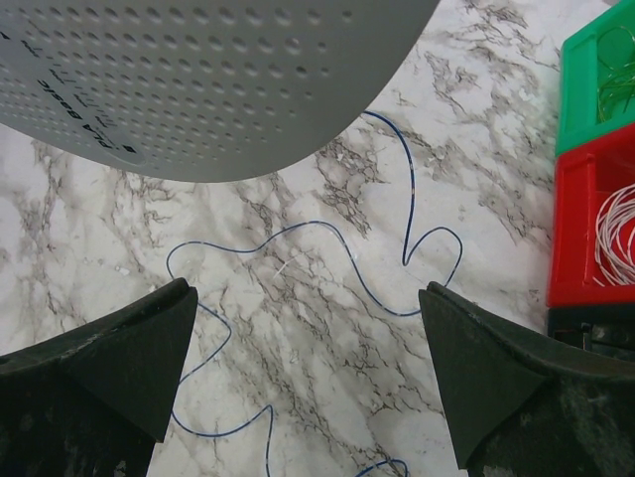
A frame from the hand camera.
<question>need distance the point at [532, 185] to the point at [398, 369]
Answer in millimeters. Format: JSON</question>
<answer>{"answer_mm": 189}</answer>
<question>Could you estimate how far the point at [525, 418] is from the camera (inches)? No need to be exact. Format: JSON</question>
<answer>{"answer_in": 3}</answer>
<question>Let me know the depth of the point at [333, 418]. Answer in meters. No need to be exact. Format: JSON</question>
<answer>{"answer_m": 0.29}</answer>
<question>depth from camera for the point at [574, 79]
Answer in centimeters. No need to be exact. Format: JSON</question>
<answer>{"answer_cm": 31}</answer>
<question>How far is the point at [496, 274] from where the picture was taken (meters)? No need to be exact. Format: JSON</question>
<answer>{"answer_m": 0.30}</answer>
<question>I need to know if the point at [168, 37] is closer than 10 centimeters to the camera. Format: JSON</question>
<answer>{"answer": true}</answer>
